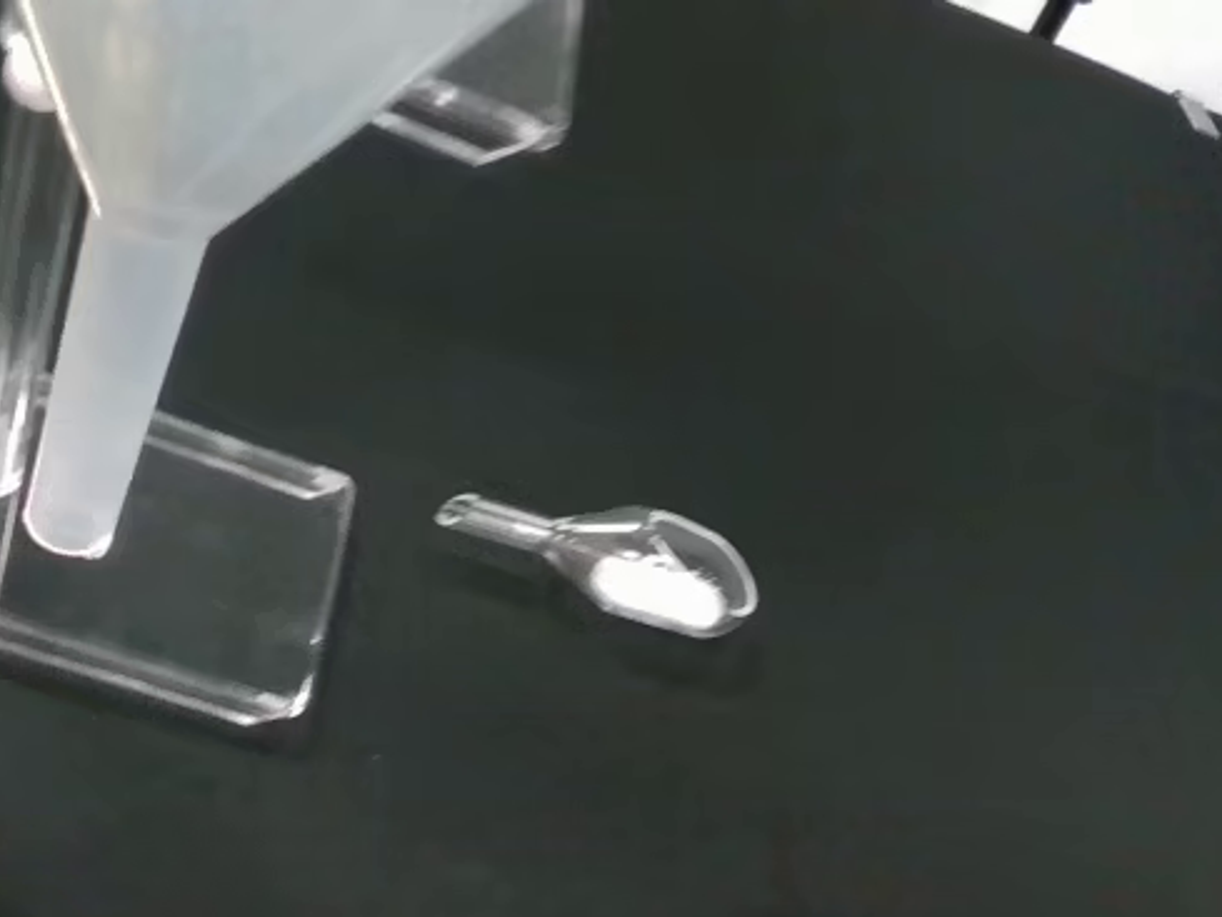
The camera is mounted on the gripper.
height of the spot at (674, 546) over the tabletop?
2.2 centimetres
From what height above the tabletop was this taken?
32.8 centimetres
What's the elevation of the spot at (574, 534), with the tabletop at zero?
1.6 centimetres
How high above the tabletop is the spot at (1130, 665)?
0.0 centimetres
